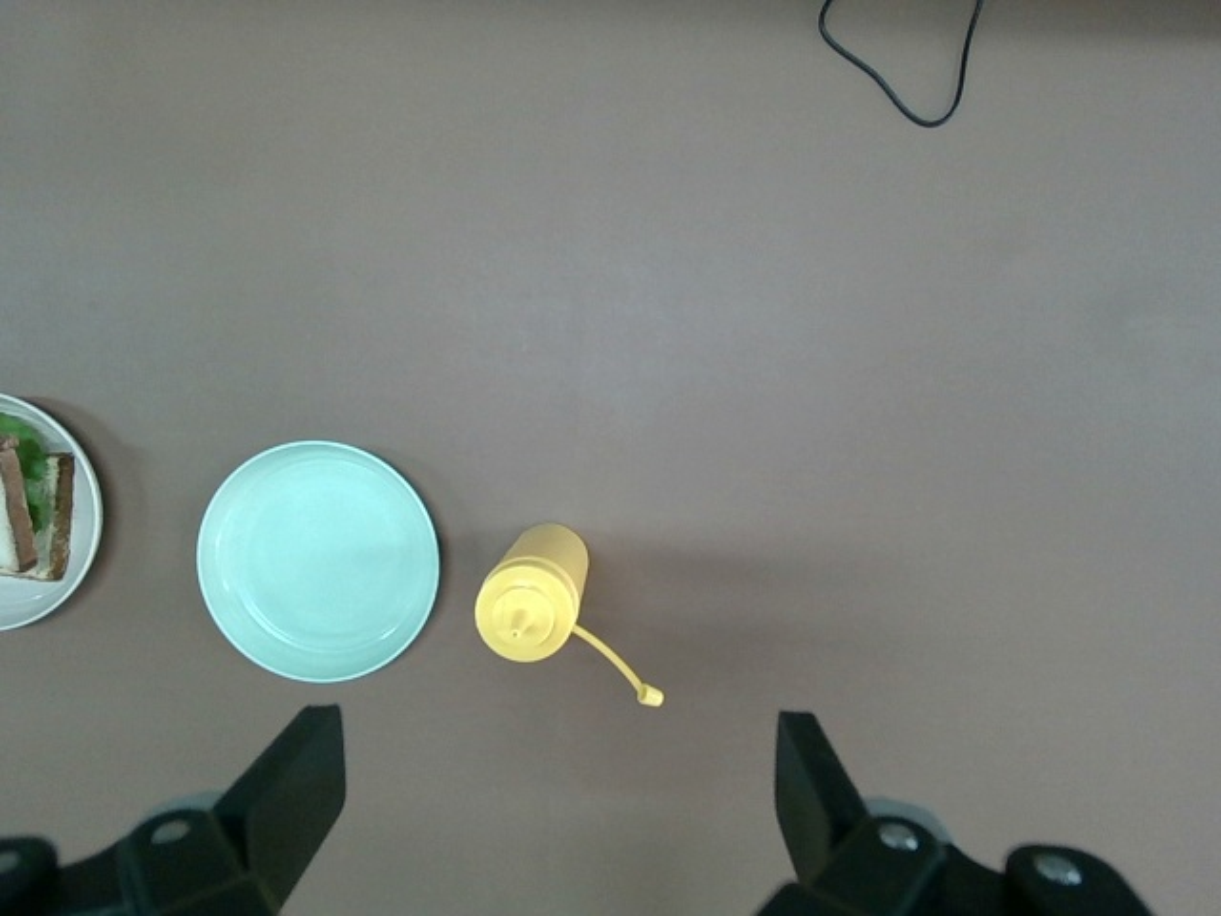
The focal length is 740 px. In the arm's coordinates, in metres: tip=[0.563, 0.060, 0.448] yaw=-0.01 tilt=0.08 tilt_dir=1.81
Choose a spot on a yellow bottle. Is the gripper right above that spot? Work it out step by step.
Yellow bottle: at (527, 605)
Spot straight below the gripper: (608, 512)
Offset right in the picture ~ -0.047 m
Offset up in the picture ~ -0.038 m
Picture right, in the arm's axes = (cos(yaw), sin(yaw)) = (cos(-0.01), sin(-0.01)) = (1.000, -0.010)
Picture up, in the arm's axes = (-sin(yaw), cos(yaw)) = (0.010, 1.000)
Move = offset right * picture right + offset up * picture up = -0.047 * (1.000, -0.010) + (-0.038) * (0.010, 1.000) = (-0.047, -0.038) m
Target = tip + move = (0.563, 0.060) + (-0.047, -0.038) = (0.516, 0.022) m
Length of the move = sqrt((-0.047)**2 + (-0.038)**2) = 0.060 m
Lined up (within 0.02 m)? 0.060 >= 0.02, so no
